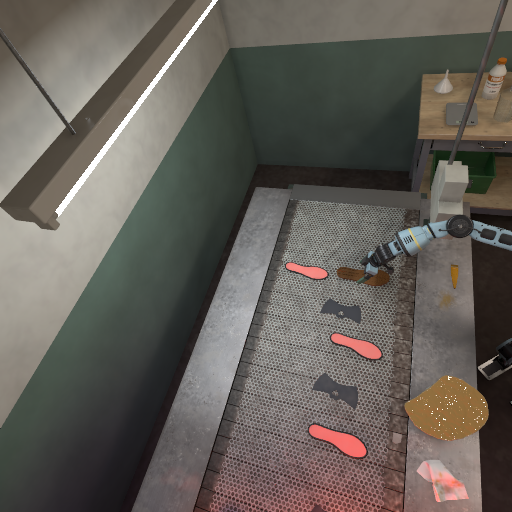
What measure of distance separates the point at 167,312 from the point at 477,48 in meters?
2.621

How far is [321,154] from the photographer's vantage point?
327.7 centimetres

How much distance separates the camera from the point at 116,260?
178.8 cm

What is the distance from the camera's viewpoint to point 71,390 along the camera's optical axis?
63.55 inches

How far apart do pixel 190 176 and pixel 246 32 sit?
116.5 cm

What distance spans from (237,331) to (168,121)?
4.194 ft

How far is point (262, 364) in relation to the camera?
5.448ft

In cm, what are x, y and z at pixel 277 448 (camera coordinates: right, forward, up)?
(8.9, 145.3, -79.9)

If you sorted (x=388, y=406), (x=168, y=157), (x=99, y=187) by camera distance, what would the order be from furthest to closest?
(x=168, y=157) → (x=99, y=187) → (x=388, y=406)

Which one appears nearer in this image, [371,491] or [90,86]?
[371,491]

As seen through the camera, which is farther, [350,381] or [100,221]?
[100,221]

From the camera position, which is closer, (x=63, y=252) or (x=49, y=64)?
(x=49, y=64)

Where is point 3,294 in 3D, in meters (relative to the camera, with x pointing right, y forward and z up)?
(-0.905, 1.255, -0.138)

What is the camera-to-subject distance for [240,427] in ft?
5.006

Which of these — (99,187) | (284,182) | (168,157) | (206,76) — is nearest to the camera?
(99,187)

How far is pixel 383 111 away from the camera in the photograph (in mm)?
2756

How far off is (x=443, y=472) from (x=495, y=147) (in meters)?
1.793

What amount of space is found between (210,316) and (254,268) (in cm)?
36.0

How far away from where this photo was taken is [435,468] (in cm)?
128.9

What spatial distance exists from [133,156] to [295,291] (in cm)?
109.6

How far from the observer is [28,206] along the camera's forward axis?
21.52 inches

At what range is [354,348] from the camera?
1.613 meters

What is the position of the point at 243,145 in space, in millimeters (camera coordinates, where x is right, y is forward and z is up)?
(-114, 3184, 1005)
